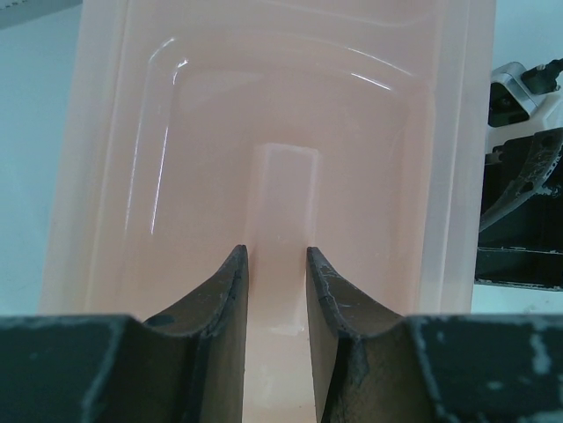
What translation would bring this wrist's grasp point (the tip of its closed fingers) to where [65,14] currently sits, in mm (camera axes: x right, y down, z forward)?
(-213, -218, 187)

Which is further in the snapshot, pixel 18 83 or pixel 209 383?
pixel 18 83

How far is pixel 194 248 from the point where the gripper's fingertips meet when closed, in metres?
0.067

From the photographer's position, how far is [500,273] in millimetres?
216

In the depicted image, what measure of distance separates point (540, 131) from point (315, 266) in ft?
0.691

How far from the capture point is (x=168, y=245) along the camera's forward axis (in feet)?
0.643

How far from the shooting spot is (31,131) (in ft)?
1.074

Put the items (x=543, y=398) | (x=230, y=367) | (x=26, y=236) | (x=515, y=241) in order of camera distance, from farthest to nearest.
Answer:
(x=26, y=236)
(x=515, y=241)
(x=230, y=367)
(x=543, y=398)

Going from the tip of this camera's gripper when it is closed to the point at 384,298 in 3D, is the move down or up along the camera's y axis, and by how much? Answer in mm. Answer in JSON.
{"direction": "down", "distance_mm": 32}

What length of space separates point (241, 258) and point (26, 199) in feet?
0.992

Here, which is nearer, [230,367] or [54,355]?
[54,355]

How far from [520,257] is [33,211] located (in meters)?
0.408

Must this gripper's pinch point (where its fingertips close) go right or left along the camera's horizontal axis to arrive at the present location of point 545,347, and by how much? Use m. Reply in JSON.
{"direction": "right", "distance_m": 0.027}

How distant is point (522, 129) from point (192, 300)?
0.934 ft

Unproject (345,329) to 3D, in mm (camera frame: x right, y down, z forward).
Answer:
(12, 21, 64)

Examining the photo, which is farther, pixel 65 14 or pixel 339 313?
pixel 65 14

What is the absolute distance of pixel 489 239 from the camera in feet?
0.712

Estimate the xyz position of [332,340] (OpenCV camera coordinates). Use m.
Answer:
(0.010, 0.024, 0.066)

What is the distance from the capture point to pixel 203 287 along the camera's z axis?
0.322ft

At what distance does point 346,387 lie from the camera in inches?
2.42

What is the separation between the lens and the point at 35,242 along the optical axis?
12.76 inches

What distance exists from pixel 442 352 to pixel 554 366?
1.0 cm

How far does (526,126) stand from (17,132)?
449 millimetres

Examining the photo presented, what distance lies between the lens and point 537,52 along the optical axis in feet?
1.322

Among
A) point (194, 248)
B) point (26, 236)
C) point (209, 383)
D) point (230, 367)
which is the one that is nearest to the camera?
point (209, 383)

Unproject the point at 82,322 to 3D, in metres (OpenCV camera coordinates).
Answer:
(-0.020, 0.011, 0.034)

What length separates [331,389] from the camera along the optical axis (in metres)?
0.070
